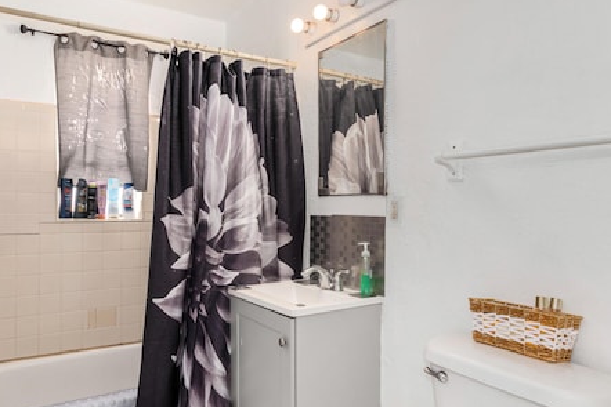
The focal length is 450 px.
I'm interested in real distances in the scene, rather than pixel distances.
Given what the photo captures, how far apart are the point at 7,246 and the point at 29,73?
3.24 feet

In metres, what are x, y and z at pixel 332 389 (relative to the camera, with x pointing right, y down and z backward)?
(0.10, 0.70, -1.72)

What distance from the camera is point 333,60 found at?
209 centimetres

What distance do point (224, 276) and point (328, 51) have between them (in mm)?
1148

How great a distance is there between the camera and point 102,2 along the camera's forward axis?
8.75ft

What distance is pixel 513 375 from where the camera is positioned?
1094 mm

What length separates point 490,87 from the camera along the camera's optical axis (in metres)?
1.45

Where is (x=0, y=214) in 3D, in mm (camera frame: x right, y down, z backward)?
(-1690, 61, -2435)

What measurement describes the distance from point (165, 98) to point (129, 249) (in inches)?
49.7

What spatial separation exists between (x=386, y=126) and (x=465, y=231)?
539 millimetres

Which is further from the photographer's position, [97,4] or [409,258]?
[97,4]

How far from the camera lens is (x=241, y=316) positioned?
1.96 m

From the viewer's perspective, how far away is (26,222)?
2.50 m

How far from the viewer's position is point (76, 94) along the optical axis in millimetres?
1838

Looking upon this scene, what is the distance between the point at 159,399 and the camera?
6.28 ft

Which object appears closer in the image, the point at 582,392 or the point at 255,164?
the point at 582,392

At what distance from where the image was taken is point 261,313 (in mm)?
1810

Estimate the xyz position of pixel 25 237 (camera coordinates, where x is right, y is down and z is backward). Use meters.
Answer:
(-1.59, 0.20, -2.49)

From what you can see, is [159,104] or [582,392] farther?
[159,104]

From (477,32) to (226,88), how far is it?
1.10 meters

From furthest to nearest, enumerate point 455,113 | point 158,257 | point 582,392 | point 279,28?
point 279,28 → point 158,257 → point 455,113 → point 582,392

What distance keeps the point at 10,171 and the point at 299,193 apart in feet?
5.38

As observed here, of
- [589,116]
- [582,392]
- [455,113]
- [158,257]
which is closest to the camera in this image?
[582,392]
